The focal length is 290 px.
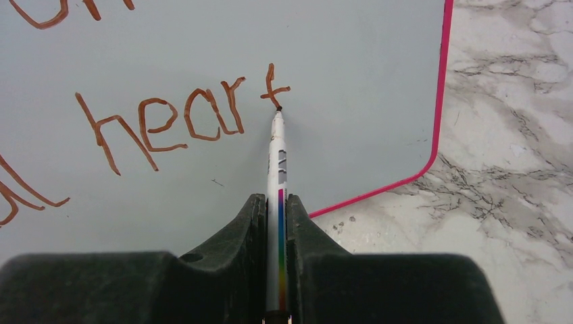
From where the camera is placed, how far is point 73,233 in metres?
0.216

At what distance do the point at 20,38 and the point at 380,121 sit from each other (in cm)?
21.4

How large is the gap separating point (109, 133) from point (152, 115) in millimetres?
29

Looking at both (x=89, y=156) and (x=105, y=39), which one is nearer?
(x=105, y=39)

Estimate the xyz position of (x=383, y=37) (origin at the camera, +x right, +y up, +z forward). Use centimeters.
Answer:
(6.0, 7.9, 18.3)

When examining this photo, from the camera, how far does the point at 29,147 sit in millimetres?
173

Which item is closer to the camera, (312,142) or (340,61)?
(340,61)

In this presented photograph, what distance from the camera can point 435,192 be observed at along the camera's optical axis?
0.966 ft

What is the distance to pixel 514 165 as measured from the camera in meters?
0.303

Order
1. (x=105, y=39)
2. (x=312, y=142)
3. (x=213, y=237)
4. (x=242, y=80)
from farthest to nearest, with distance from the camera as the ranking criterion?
(x=312, y=142)
(x=242, y=80)
(x=105, y=39)
(x=213, y=237)

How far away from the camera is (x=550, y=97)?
12.86 inches

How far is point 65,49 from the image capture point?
14.5 cm

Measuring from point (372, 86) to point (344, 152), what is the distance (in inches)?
2.12

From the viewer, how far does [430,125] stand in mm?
231

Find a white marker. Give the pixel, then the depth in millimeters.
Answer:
(277, 155), 163 millimeters

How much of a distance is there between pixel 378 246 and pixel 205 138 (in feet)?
0.630

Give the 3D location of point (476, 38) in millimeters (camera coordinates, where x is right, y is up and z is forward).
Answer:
(227, 152, 351)

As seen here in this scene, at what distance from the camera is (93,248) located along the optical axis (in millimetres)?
227
